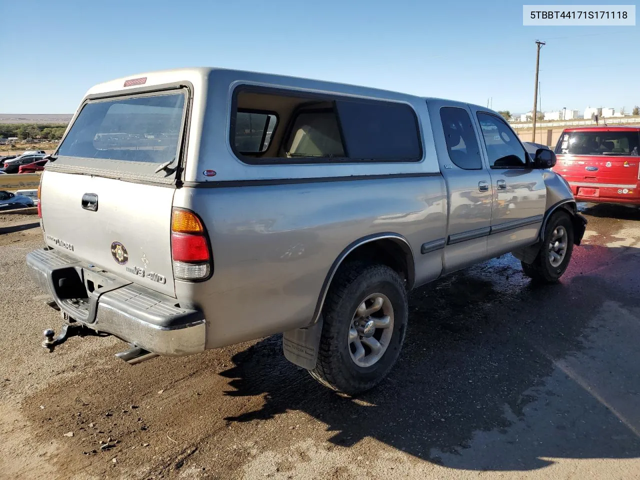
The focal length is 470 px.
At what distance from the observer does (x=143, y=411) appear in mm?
3084

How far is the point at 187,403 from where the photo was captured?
318 cm

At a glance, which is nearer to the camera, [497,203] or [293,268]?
[293,268]

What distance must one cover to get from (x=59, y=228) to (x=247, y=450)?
6.53ft

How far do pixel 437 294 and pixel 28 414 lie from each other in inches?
160

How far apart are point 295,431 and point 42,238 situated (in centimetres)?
705

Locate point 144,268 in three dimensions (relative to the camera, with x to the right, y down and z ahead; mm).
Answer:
(-971, 159, 2607)

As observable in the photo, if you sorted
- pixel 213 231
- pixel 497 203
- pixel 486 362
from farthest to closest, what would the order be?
1. pixel 497 203
2. pixel 486 362
3. pixel 213 231

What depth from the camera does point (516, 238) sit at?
4969 millimetres

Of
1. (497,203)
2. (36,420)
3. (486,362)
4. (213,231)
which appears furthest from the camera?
(497,203)

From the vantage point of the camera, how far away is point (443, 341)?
4184 mm

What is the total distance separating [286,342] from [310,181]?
1.09 metres

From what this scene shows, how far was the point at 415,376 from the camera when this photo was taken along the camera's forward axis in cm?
357

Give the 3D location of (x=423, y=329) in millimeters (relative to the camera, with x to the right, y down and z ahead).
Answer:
(978, 841, 4449)

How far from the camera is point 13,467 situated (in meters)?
2.58

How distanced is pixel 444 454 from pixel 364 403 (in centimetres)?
68

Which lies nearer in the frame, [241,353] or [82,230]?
[82,230]

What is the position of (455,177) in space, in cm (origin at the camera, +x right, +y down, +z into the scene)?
(116, -53, 402)

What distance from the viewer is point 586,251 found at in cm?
740

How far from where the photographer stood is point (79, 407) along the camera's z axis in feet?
10.3

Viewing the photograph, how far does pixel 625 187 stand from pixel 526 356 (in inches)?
285

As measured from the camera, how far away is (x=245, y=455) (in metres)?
2.69

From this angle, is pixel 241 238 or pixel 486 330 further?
pixel 486 330
